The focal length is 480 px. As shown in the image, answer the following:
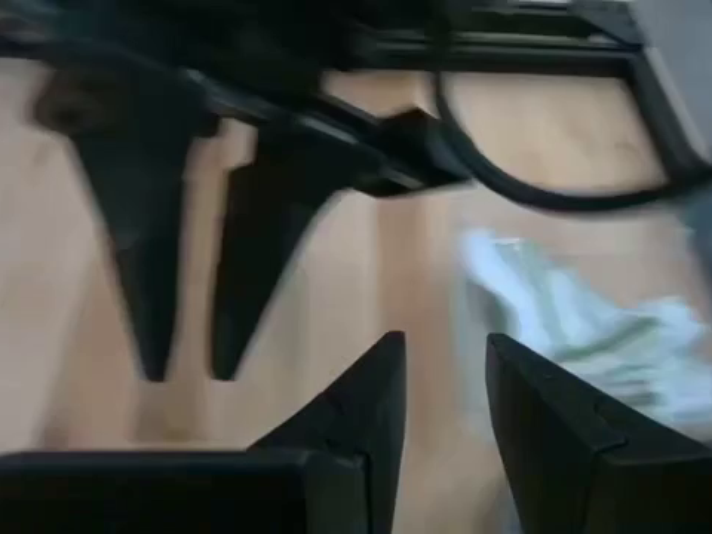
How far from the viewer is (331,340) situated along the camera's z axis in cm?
28.3

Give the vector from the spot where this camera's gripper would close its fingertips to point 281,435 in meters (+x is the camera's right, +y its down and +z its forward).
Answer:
(-0.030, 0.003, -0.044)

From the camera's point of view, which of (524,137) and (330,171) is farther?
(524,137)

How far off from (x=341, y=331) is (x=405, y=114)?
153mm

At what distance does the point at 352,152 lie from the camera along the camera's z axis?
0.150 meters

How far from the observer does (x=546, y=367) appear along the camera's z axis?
83 mm

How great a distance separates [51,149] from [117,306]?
13.7cm

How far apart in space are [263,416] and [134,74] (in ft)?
0.625

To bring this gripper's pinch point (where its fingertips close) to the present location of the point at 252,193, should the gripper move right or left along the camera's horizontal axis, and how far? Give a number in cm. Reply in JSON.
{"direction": "left", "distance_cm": 5.0}

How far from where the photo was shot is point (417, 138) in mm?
162

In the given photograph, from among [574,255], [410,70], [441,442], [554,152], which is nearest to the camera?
[441,442]

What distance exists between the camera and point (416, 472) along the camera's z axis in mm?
247

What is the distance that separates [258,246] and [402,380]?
0.075 meters

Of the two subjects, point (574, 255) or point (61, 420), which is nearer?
point (61, 420)

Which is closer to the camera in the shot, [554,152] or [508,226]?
[508,226]

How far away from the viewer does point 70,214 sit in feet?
1.057

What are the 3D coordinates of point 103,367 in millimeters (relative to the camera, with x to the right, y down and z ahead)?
(-137, 55, 274)

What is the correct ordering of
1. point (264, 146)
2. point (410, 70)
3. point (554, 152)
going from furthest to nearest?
point (410, 70)
point (554, 152)
point (264, 146)

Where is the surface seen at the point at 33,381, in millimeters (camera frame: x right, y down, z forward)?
(-170, 61, 270)

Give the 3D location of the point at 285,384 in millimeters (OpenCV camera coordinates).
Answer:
(-38, 65, 270)

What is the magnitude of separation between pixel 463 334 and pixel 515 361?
20.1cm

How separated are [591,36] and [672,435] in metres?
0.440

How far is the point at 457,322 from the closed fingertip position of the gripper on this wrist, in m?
0.186

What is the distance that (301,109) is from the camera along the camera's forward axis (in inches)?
5.60

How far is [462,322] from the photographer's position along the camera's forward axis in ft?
0.943

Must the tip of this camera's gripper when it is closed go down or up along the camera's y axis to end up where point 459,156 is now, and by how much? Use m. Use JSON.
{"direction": "up", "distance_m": 0.059}

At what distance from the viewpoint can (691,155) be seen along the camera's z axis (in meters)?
0.340
